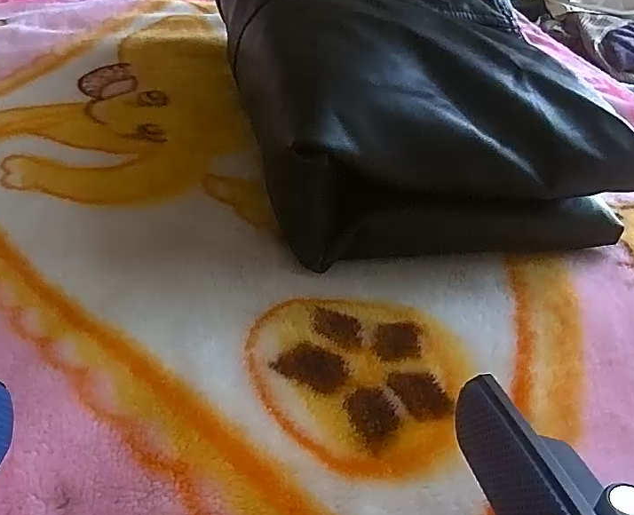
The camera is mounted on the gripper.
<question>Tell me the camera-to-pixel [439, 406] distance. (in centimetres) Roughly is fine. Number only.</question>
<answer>20</answer>
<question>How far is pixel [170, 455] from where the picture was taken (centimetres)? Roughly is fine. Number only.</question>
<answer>16</answer>
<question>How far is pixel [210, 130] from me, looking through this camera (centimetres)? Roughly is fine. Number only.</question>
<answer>33</answer>
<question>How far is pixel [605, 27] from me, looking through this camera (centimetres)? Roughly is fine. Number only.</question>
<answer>139</answer>
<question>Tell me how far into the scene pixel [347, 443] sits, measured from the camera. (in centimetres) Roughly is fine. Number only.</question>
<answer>18</answer>
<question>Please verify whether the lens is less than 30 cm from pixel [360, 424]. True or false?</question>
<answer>True.</answer>
